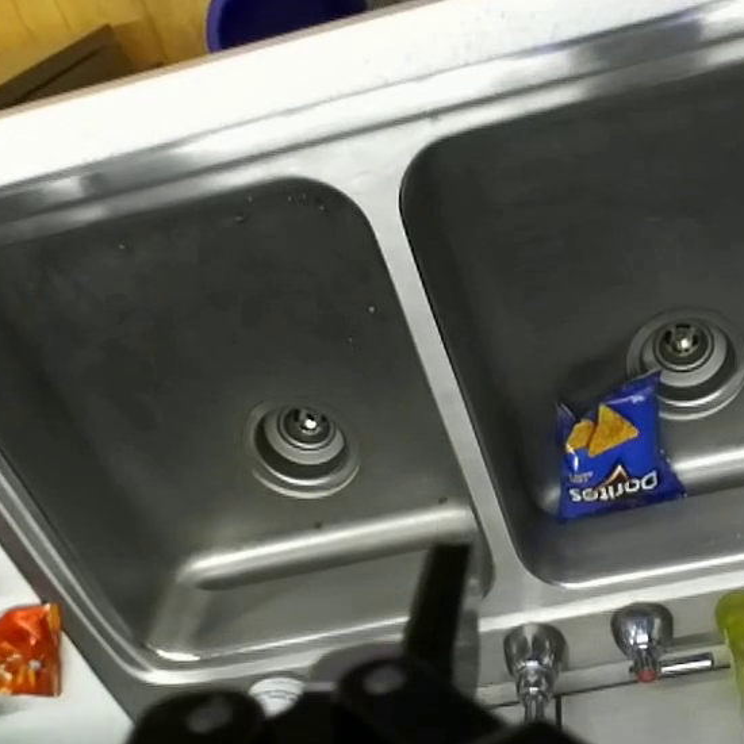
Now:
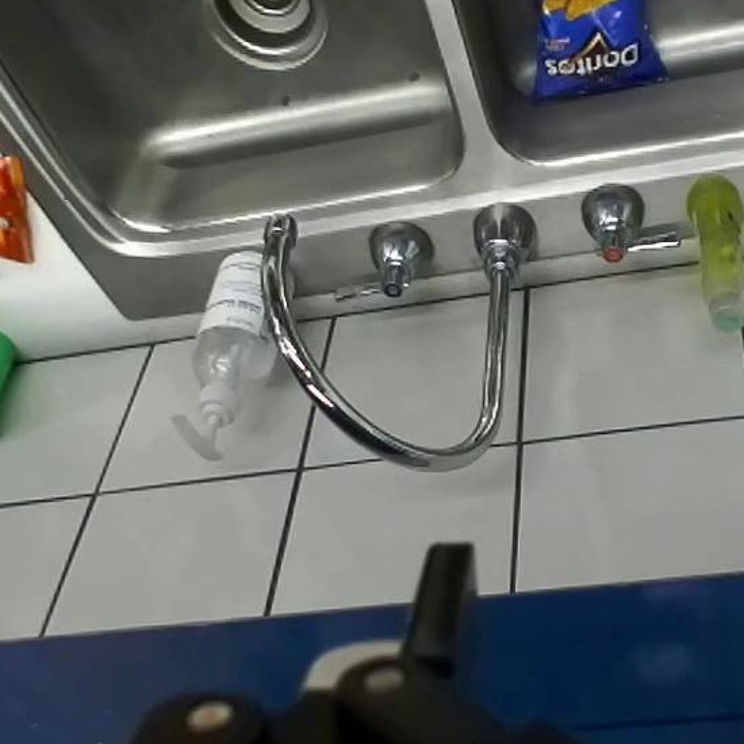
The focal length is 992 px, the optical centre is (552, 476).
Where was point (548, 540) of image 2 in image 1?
out of view
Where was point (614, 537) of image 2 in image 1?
out of view
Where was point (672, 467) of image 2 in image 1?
out of view
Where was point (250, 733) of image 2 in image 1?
on the gripper
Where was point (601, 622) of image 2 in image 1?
out of view
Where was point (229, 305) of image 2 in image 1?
hidden
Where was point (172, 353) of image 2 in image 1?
out of view
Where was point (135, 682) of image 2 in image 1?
out of view
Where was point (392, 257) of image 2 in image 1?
hidden
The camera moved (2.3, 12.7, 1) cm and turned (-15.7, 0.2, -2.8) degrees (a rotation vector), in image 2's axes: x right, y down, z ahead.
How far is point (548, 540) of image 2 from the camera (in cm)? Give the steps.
Match in image 1: out of view, so can't triangulate
Depth by eye ≈ 77.5 cm
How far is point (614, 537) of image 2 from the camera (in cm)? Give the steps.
Match in image 1: out of view, so can't triangulate
Depth by eye ≈ 76.3 cm
